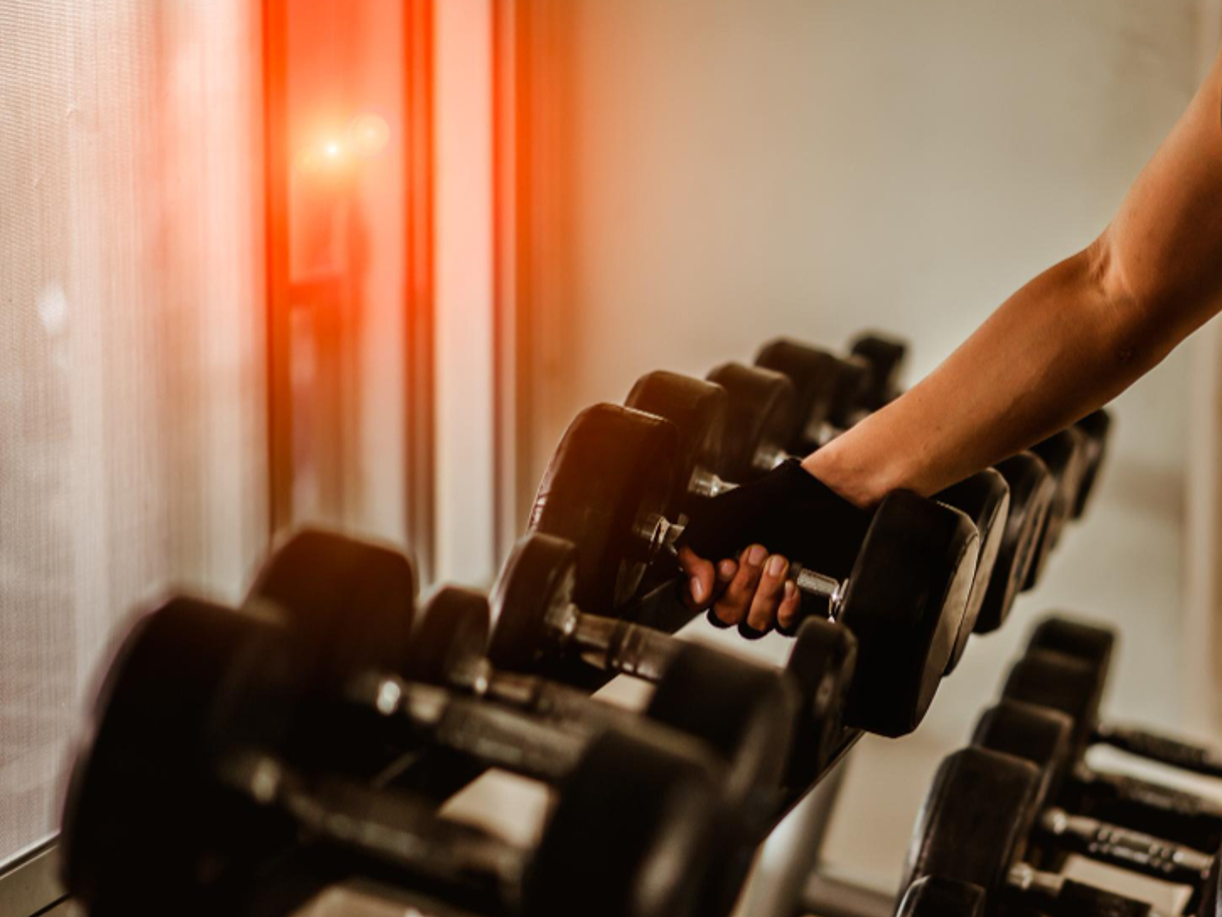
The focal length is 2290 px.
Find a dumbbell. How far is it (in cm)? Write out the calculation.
Location: (312, 828)
Endpoints: (80, 757), (691, 904)
Apparent size = √((691 - 80)² + (904 - 757)²) = 628 px
Physical size ≈ 30.3 cm
Distance = focal length · physical size / apparent size = 2290 · 30.3 / 628 = 110.5 cm
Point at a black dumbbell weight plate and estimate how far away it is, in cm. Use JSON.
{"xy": [616, 887], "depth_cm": 106.3}
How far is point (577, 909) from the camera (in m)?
1.067
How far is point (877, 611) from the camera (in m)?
1.534
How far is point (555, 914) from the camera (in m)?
1.070
